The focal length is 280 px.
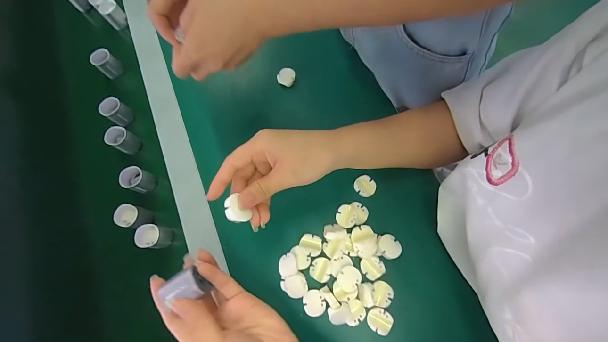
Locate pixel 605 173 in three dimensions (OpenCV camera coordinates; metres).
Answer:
(0.190, 0.001, 0.174)

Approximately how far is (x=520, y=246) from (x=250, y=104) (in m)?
0.368

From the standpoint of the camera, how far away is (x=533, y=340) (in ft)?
0.624

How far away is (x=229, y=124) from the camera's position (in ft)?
1.373

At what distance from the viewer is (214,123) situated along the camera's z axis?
41.3cm

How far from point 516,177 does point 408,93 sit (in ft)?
0.637

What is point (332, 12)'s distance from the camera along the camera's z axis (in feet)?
0.768

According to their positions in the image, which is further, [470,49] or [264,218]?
[470,49]

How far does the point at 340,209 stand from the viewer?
0.343 m

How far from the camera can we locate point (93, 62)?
1.407 feet

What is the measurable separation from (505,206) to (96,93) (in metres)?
0.626

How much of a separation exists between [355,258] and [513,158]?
0.192 m

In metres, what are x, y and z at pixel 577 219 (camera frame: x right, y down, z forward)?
(0.189, 0.033, 0.191)

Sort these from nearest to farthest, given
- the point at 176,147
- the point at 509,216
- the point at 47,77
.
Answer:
the point at 509,216, the point at 176,147, the point at 47,77

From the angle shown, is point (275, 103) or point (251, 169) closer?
point (251, 169)

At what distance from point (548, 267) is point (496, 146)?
0.329 feet

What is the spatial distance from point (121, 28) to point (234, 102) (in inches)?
10.79

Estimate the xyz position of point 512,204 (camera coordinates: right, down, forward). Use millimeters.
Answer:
(175, 28, 231)

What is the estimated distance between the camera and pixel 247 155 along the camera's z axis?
0.253 m

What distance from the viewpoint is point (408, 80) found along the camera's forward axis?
36.5 cm

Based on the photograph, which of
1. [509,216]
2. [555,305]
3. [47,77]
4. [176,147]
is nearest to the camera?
[555,305]

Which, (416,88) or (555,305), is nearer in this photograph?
(555,305)

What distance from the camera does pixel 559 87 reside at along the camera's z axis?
202mm
